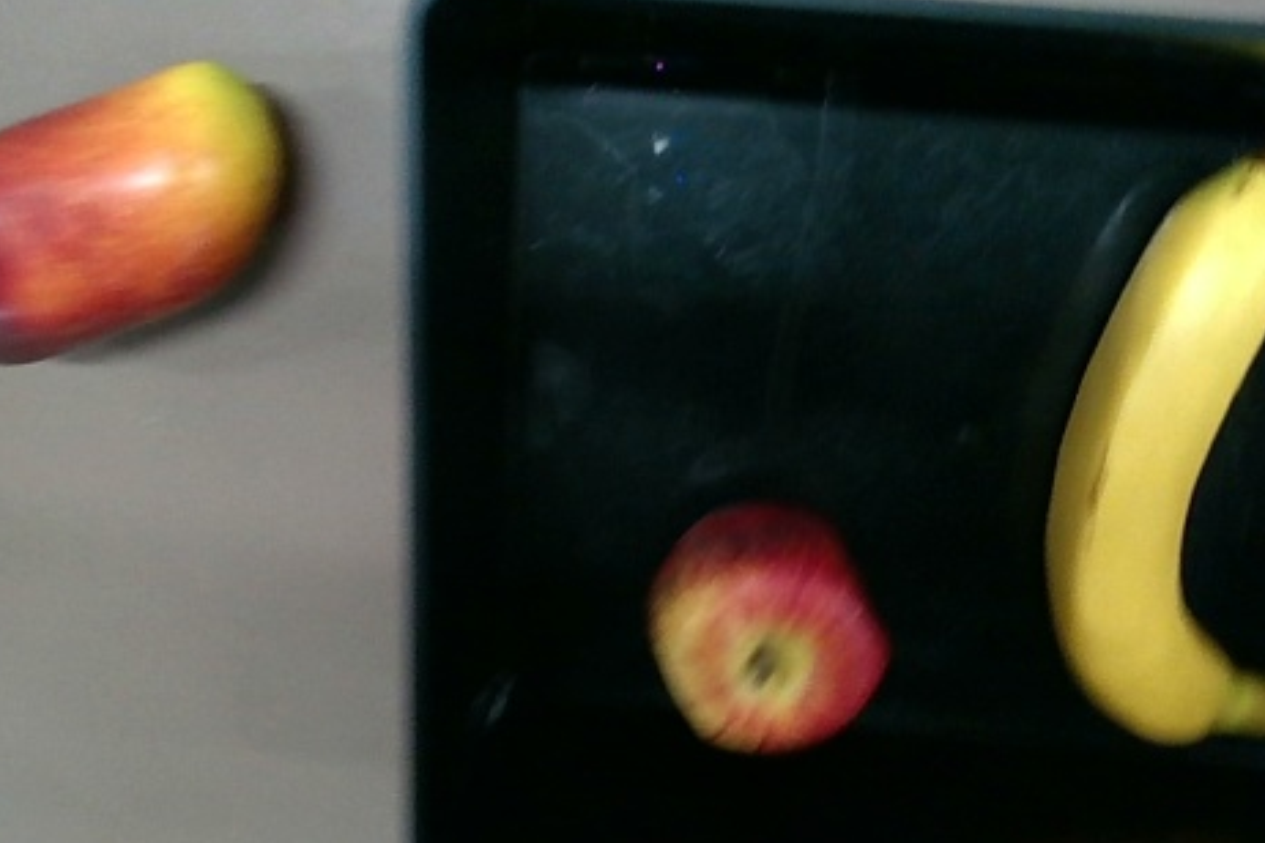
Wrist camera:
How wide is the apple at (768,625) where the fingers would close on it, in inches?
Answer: It's about 2.5 inches across.
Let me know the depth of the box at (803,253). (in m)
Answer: The box at (803,253) sits about 0.330 meters away.
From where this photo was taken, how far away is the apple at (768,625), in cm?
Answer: 30.7 centimeters, roughly.
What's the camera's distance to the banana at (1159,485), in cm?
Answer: Somewhere near 31.4 centimeters.
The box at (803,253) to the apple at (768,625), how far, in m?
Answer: Approximately 0.117 meters.
